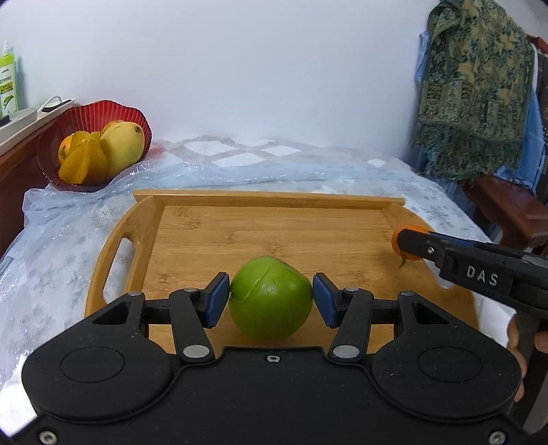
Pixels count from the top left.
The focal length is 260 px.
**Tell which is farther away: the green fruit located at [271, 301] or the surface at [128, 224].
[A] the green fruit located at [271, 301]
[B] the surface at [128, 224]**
[B]

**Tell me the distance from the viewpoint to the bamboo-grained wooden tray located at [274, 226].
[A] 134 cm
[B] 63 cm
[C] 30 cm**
[C]

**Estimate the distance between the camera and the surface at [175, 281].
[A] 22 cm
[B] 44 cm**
[A]

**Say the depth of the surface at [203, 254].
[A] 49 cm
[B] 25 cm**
[B]

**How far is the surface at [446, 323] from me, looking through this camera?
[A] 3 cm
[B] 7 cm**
[B]

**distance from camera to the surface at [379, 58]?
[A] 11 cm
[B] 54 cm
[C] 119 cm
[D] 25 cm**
[B]

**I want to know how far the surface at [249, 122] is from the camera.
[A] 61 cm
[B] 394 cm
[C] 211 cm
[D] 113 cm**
[A]

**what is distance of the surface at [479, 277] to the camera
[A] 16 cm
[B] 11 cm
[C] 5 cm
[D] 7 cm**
[B]

